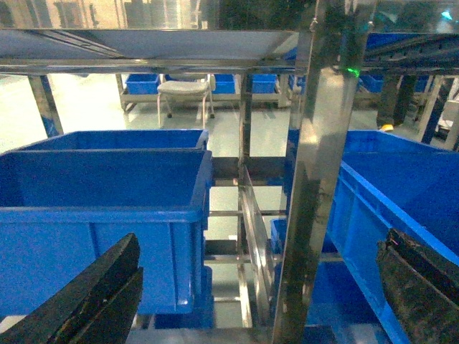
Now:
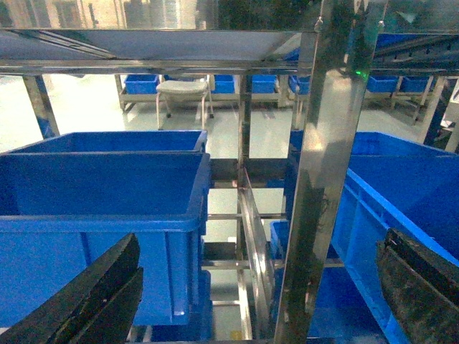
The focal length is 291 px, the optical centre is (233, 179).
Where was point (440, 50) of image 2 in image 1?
[432, 49]
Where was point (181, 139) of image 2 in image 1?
[183, 137]
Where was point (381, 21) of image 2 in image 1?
[371, 22]
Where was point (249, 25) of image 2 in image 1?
[249, 25]
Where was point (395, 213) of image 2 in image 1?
[390, 206]
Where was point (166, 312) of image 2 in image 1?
[170, 300]
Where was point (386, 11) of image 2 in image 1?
[375, 13]
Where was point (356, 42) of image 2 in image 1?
[348, 41]
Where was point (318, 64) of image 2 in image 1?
[313, 62]
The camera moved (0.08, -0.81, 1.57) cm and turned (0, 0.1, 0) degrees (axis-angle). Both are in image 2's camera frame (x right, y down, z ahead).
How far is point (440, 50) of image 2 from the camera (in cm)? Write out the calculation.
Same point in image 1: (432, 49)
Lens distortion: small
Corrected for the turn = (432, 49) rotated by (0, -0.1, 0) degrees = (431, 49)
Shift in x = 431 - 440 = -9 px, too small to triangulate
Depth by eye ≈ 35.0 cm
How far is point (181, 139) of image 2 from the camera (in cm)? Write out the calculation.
Same point in image 1: (183, 137)
Lens distortion: small
Corrected for the turn = (183, 137) rotated by (0, -0.1, 0) degrees = (182, 137)
Shift in y = 137 - 139 = -2 px, too small to triangulate
Depth by eye ≈ 98.8 cm
